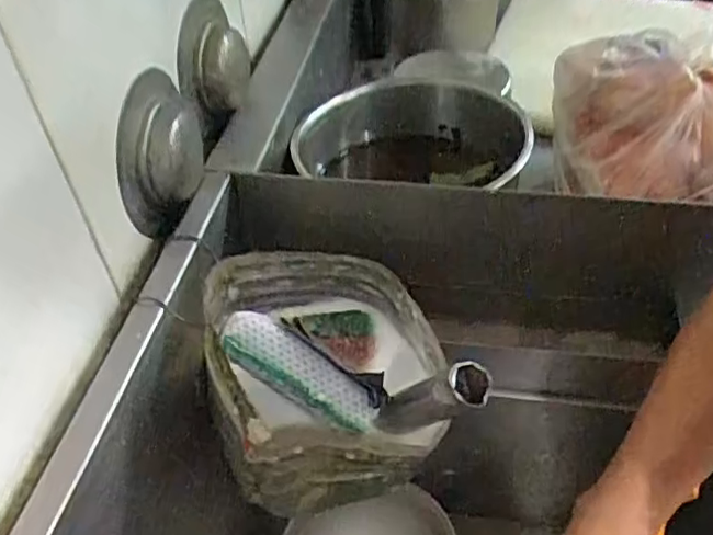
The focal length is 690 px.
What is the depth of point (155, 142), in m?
0.439
